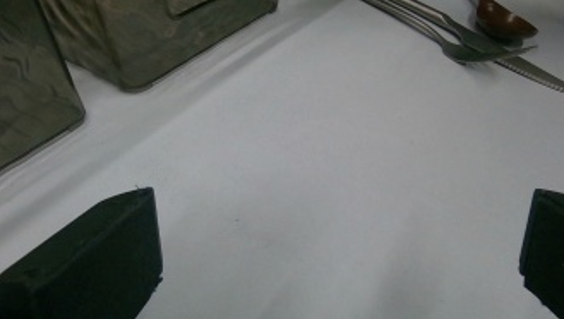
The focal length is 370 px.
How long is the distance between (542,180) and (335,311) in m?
0.136

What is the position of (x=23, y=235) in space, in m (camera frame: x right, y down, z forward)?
(-0.102, 0.030, 0.152)

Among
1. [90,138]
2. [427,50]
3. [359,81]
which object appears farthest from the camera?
[427,50]

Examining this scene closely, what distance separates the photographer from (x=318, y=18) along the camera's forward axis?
0.974 feet

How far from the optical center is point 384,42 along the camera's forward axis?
277mm

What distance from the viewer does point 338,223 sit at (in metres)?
0.163

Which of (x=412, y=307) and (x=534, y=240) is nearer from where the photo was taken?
(x=534, y=240)

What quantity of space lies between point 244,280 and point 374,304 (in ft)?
0.166

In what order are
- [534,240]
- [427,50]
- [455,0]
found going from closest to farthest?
[534,240] → [427,50] → [455,0]

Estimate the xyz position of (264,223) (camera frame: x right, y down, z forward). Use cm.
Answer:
(-0.7, 2.8, 16.1)

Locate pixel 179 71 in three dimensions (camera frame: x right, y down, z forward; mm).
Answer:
(-63, -54, 235)

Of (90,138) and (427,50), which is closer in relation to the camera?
(90,138)

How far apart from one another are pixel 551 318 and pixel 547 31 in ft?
0.888

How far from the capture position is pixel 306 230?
6.27 inches

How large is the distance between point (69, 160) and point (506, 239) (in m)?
0.205

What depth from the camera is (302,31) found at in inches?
11.01

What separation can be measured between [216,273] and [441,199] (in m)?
0.109

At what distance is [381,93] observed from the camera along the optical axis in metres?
0.231

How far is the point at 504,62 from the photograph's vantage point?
262mm

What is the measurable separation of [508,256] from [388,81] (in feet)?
0.431

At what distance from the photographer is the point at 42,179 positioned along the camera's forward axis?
0.565 ft

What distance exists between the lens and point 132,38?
0.659 feet

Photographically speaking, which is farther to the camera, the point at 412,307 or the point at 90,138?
the point at 90,138
